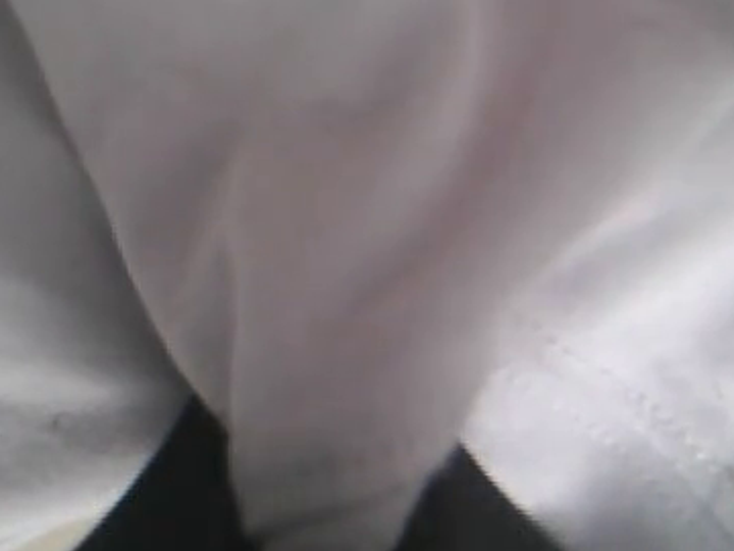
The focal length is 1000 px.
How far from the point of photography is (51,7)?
0.354 ft

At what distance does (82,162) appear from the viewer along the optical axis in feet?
0.37

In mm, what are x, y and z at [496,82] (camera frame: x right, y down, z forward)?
(15, -22, 114)

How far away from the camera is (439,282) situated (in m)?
0.11

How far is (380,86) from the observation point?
0.11 m

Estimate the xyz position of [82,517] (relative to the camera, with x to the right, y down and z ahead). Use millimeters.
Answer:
(-36, 30, 128)

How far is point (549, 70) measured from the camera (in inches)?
4.58

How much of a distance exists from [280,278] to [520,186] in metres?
0.03

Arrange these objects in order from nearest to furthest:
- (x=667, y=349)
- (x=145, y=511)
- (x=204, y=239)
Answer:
(x=145, y=511)
(x=204, y=239)
(x=667, y=349)

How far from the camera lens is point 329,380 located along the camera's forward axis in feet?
0.34

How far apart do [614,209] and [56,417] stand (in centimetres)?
7.2

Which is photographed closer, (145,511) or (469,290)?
(145,511)

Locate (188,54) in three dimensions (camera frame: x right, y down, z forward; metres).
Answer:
(-0.020, -0.024, 0.108)

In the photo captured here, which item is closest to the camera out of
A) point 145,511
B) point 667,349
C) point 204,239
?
point 145,511

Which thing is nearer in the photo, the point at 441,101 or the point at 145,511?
the point at 145,511

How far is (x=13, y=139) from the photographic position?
0.366 ft

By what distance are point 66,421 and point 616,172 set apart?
7.3 cm

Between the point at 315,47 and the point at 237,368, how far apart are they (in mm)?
35

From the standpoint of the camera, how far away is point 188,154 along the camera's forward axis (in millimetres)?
110

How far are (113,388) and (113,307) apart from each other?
1.1 cm

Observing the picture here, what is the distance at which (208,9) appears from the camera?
0.11 m

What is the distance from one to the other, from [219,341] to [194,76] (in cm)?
2.9
